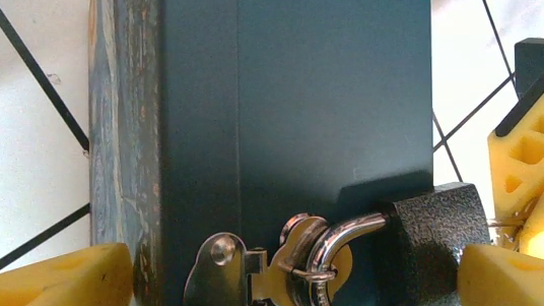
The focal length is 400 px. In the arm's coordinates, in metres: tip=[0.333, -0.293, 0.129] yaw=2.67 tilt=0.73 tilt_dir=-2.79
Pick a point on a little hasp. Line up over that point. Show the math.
Little hasp: at (231, 293)
Spot straight below the gripper: (295, 264)
Offset right in the image: about -0.019 m
Offset up in the image: about -0.001 m
Image right, in the arm's axes = (cos(yaw), sin(yaw)) = (cos(2.67), sin(2.67)) = (-0.891, 0.454)
Image up, in the arm's axes = (-sin(yaw), cos(yaw)) = (-0.454, -0.891)
Move = offset right * image right + offset up * image up = -0.019 * (-0.891, 0.454) + (-0.001) * (-0.454, -0.891) = (0.017, -0.008) m
New position = tip + move = (0.333, -0.293) + (0.017, -0.008) = (0.350, -0.301) m
Length of the move = sqrt(0.017^2 + (-0.008)^2) = 0.019 m
Lined up to begin with (within 0.02 m)? 0.019 < 0.02, so yes
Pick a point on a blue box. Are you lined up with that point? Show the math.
Blue box: at (301, 55)
Spot straight below the gripper: (295, 264)
Offset right in the image: about -0.003 m
Offset up in the image: about 0.047 m
Image right, in the arm's axes = (cos(yaw), sin(yaw)) = (cos(2.67), sin(2.67)) = (-0.891, 0.454)
Image up, in the arm's axes = (-sin(yaw), cos(yaw)) = (-0.454, -0.891)
Move = offset right * image right + offset up * image up = -0.003 * (-0.891, 0.454) + 0.047 * (-0.454, -0.891) = (-0.019, -0.043) m
New position = tip + move = (0.333, -0.293) + (-0.019, -0.043) = (0.314, -0.336) m
Length of the move = sqrt((-0.019)^2 + (-0.043)^2) = 0.047 m
Lined up (within 0.02 m)? 0.047 >= 0.02, so no
